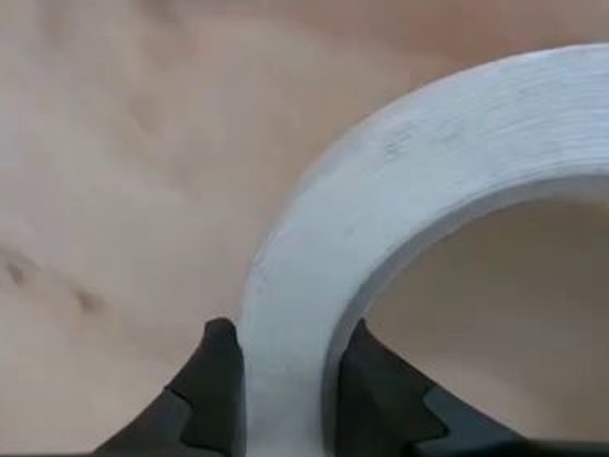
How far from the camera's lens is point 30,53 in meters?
0.139

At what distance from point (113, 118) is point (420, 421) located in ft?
0.369

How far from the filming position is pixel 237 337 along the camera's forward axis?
0.091 m

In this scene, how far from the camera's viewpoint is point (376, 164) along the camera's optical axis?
8.2cm

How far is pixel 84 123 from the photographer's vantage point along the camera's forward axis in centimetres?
14.2

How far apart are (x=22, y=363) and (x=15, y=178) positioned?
6.8 centimetres

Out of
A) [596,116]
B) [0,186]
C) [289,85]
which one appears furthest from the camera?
[0,186]

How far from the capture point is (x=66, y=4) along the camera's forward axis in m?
0.133

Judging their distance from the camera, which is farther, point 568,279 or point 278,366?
point 568,279

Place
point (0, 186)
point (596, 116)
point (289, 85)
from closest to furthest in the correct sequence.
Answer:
1. point (596, 116)
2. point (289, 85)
3. point (0, 186)

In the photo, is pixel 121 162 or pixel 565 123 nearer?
pixel 565 123

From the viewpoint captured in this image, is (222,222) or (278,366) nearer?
(278,366)

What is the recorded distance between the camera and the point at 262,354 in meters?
0.088

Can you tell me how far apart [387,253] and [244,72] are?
0.067 meters

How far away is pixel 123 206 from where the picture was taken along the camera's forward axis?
146 millimetres

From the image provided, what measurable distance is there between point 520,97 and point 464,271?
61 millimetres

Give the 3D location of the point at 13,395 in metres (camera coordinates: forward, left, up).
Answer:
(0.179, 0.107, -0.061)

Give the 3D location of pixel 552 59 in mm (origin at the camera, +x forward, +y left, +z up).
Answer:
(79, -34, 23)

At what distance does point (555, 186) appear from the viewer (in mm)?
82

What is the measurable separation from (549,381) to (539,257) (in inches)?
1.28

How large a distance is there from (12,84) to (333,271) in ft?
0.378

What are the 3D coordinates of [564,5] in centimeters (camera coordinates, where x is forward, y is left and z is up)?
(11.3, -5.0, 4.4)

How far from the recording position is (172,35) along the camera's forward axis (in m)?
0.130
